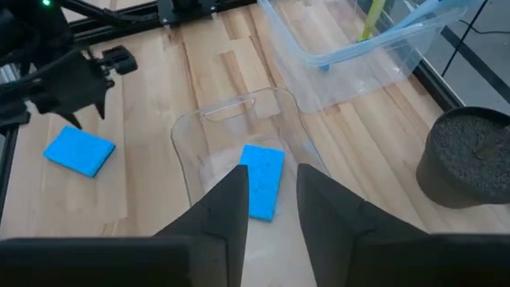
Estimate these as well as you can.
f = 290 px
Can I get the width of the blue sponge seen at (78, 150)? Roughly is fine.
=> 64 mm
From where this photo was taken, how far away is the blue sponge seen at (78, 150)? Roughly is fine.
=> 481 mm
